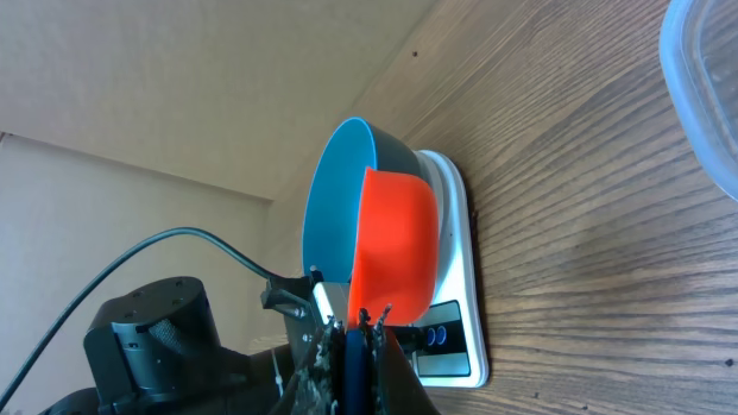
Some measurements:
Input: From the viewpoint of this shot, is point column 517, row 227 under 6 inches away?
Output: No.
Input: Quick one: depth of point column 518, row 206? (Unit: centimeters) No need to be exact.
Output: Approximately 29 centimeters.
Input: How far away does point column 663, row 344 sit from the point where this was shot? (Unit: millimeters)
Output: Approximately 192 millimeters.
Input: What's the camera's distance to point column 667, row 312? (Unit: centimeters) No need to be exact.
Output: Approximately 19 centimeters.
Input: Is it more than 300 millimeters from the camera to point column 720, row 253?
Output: No.
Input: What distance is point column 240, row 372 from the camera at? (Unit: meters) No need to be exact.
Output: Approximately 0.27 meters.
